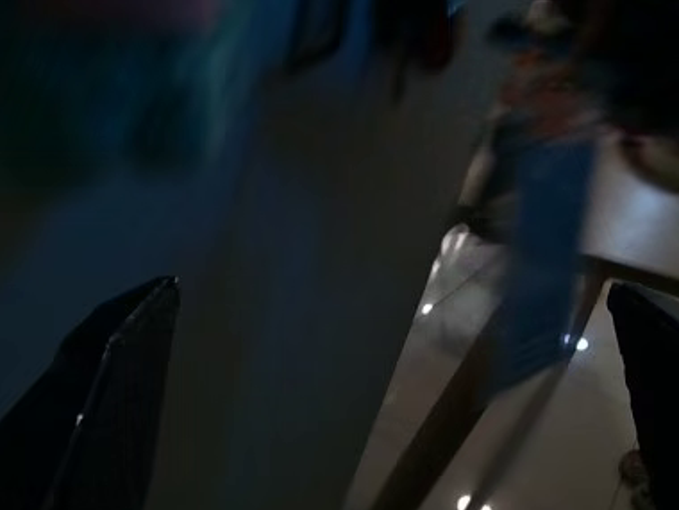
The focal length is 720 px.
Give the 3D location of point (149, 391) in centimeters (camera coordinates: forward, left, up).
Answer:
(9.7, 2.6, -1.8)

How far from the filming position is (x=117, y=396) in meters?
0.082

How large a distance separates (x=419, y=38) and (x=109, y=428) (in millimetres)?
282

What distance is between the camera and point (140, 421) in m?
0.093

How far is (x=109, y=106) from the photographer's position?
14.5 cm

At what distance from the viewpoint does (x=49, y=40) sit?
0.131 m

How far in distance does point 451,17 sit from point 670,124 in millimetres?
121

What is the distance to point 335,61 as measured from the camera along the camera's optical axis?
0.292m

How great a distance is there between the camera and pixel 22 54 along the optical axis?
0.430 ft

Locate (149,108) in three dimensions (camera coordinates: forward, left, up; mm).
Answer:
(152, 41, 32)

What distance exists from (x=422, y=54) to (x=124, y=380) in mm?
279

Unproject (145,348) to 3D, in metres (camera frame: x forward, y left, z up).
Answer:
(0.095, 0.026, -0.012)

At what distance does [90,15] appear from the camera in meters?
0.133

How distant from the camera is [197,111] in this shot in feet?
0.532

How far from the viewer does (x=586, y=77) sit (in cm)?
29.7
